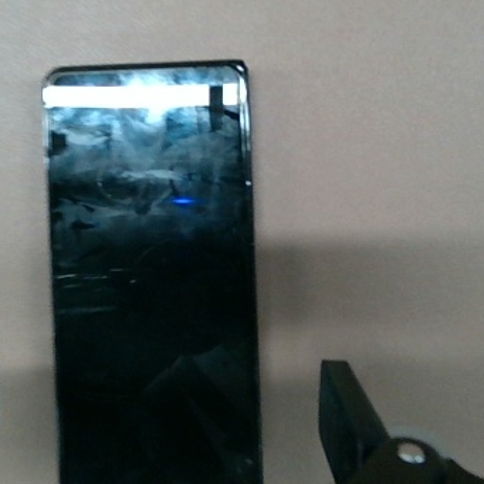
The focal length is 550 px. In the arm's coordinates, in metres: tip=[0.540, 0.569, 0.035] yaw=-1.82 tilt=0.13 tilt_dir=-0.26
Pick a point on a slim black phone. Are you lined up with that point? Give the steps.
Slim black phone: at (146, 142)
Spot straight below the gripper: (167, 347)
Error right in the picture ≈ -0.007 m
Error up in the picture ≈ 0.071 m
Picture right, in the arm's axes = (cos(yaw), sin(yaw)) = (cos(-1.82), sin(-1.82)) = (-0.247, -0.969)
Picture up, in the arm's axes = (-sin(yaw), cos(yaw)) = (0.969, -0.247)
Move = error right × picture right + error up × picture up = -0.007 × (-0.247, -0.969) + 0.071 × (0.969, -0.247) = (0.071, -0.011) m
Goal = tip + move = (0.540, 0.569) + (0.071, -0.011) = (0.611, 0.558) m
Length of the move = √(0.071² + (-0.011)²) = 0.072 m
Lined up (within 0.02 m)? 0.072 ≥ 0.02, so no
